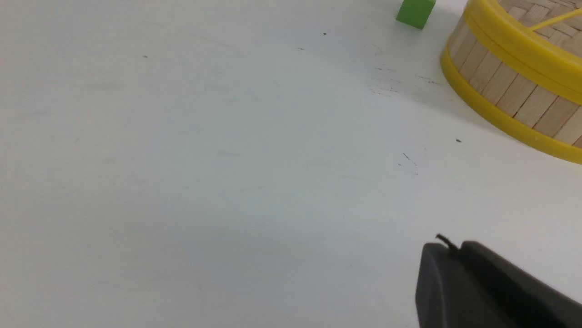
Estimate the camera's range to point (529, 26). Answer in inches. 16 in
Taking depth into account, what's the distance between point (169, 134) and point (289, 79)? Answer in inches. 5 in
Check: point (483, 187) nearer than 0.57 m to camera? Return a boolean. True
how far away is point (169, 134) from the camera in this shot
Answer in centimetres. 28 cm
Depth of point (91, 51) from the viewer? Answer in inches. 13 in
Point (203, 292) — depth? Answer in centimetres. 21 cm
